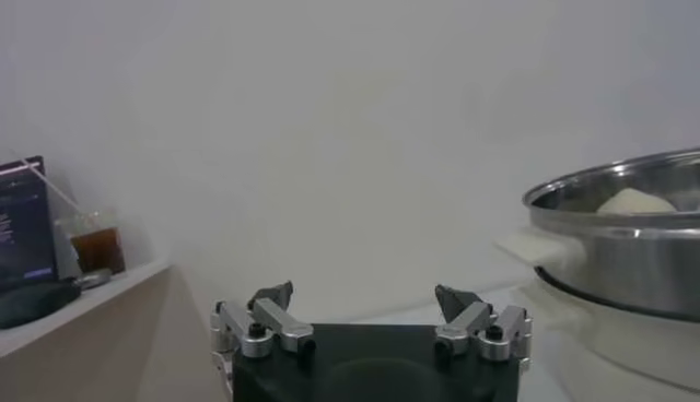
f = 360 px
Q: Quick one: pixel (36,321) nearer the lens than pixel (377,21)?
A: Yes.
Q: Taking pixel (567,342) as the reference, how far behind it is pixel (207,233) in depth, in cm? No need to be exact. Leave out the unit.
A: 34
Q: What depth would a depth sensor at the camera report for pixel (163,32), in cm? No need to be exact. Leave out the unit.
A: 65
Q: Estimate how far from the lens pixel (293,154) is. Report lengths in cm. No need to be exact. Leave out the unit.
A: 67
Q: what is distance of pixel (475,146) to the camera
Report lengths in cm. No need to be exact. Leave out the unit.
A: 66
